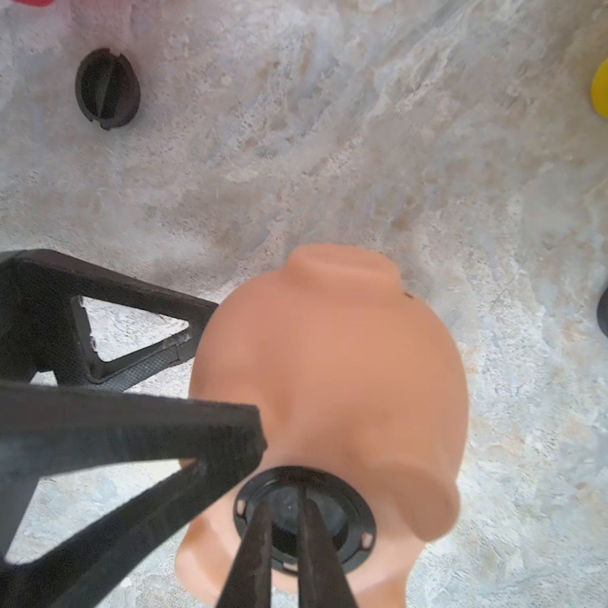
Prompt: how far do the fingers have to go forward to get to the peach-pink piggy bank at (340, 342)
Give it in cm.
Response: 2.2 cm

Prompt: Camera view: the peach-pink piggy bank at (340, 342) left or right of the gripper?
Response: Right

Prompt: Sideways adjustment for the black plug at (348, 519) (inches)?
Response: Right: 0.7 in

